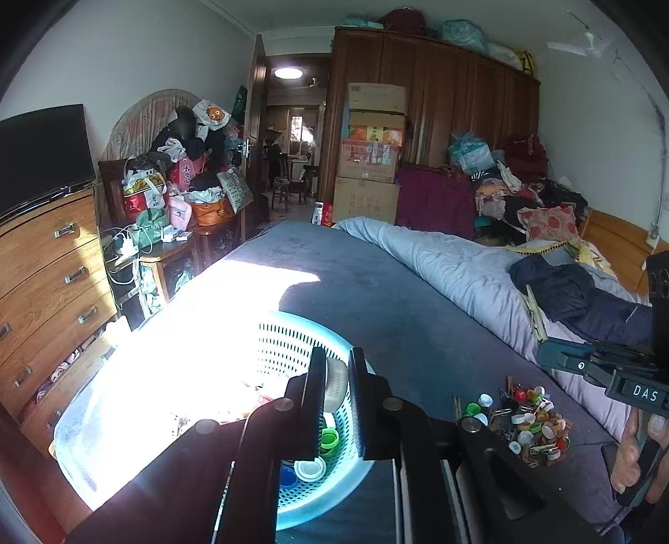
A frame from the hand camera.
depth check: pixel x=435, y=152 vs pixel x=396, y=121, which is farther Pixel x=435, y=152.
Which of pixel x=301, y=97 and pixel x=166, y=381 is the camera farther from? Pixel x=301, y=97.
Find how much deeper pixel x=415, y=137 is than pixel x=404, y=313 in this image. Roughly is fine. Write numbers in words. Four feet.
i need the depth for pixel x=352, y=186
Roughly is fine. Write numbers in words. Five feet.
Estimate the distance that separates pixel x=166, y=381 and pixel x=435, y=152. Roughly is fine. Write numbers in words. Seven feet.
